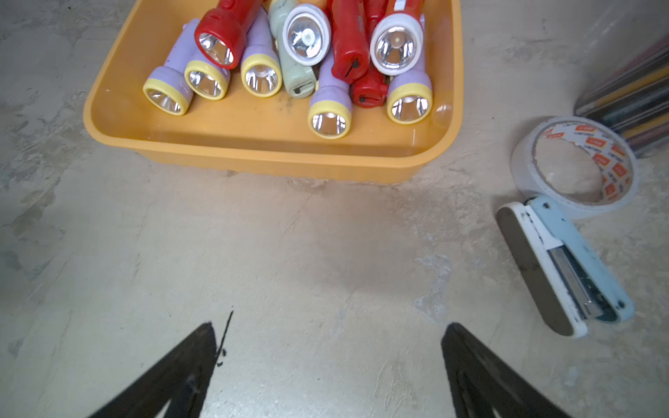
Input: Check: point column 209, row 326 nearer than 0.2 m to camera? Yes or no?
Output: yes
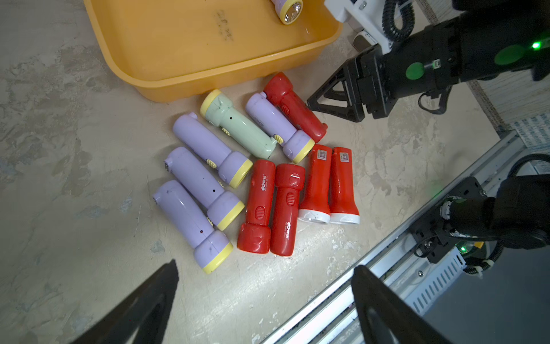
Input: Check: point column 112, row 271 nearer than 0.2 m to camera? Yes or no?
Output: no
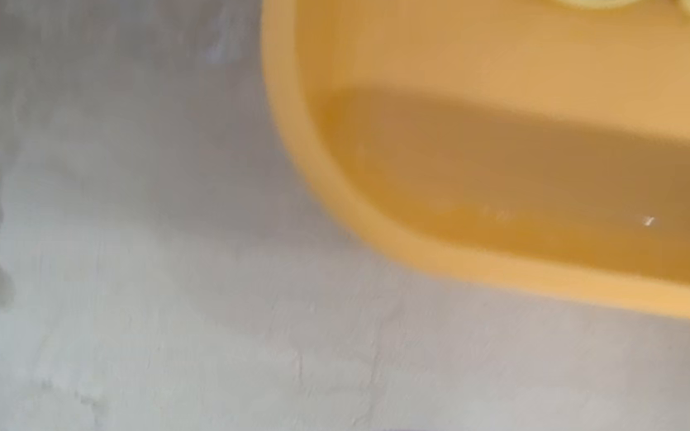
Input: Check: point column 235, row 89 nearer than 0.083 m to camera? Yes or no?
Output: no
